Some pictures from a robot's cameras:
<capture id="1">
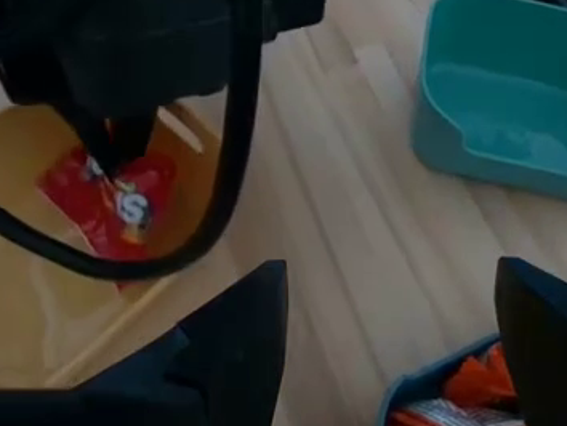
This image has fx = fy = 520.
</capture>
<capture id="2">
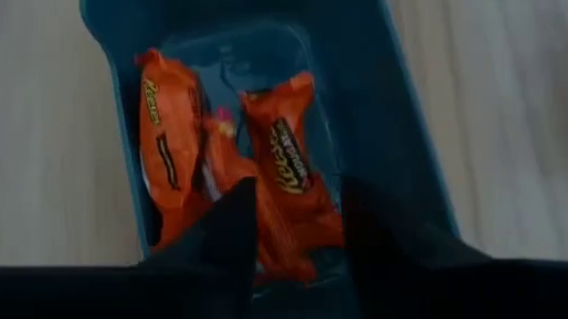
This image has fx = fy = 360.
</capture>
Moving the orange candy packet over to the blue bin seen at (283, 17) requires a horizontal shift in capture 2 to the right.
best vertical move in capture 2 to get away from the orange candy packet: down
